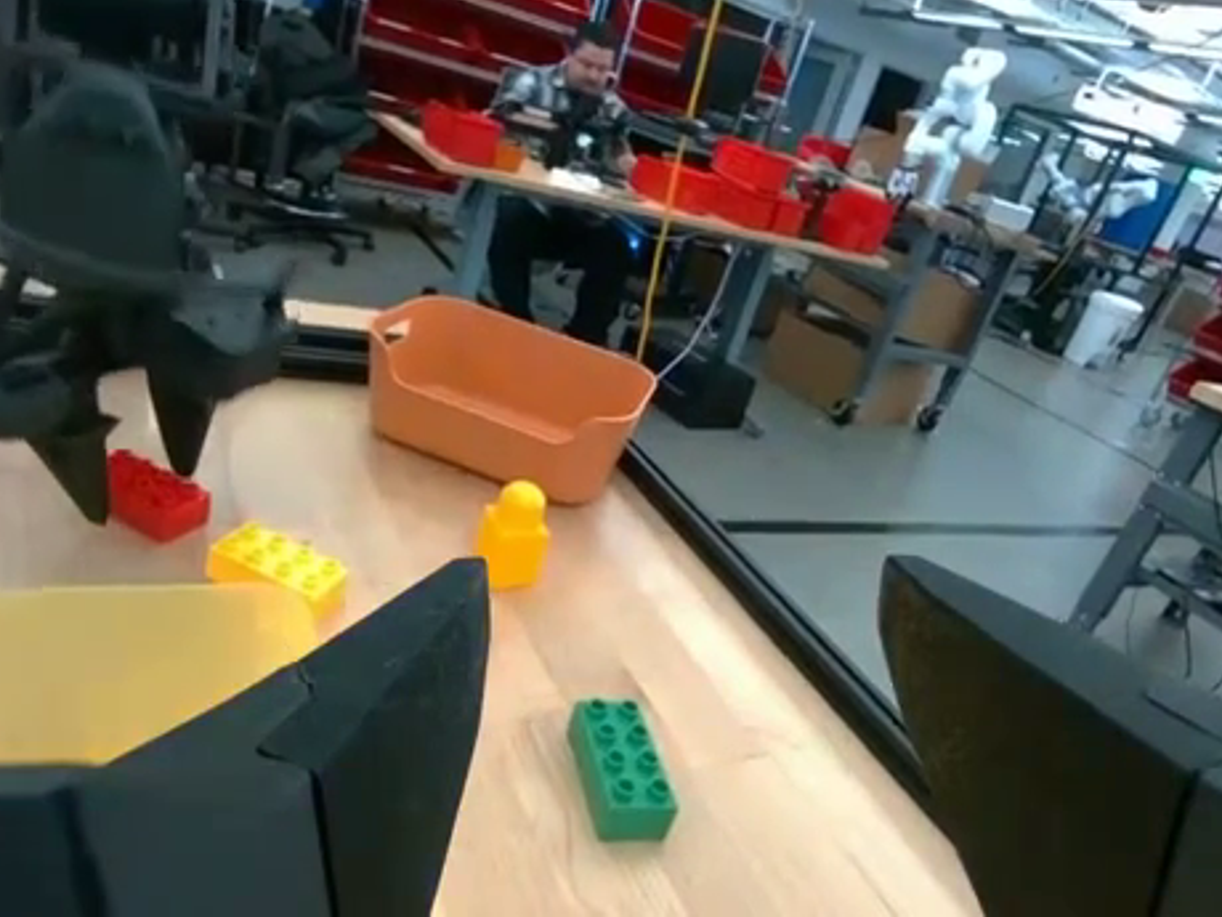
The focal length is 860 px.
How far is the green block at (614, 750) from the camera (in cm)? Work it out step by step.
True size ≈ 6.3 cm
Edge pixels: (599, 699), (642, 839)
Size in the image = √((642 − 599)² + (839 − 699)²) = 146 px
Distance from the camera = focal length × true size ÷ size in the image = 860 × 6.3 ÷ 146 = 37.1 cm
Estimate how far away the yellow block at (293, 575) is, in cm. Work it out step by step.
True size ≈ 6.7 cm
Edge pixels: (215, 543), (343, 595)
Size in the image = √((343 − 215)² + (595 − 543)²) = 138 px
Distance from the camera = focal length × true size ÷ size in the image = 860 × 6.7 ÷ 138 = 41.8 cm
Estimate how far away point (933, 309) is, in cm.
360.0
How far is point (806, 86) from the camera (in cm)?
506.6
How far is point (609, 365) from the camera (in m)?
0.69
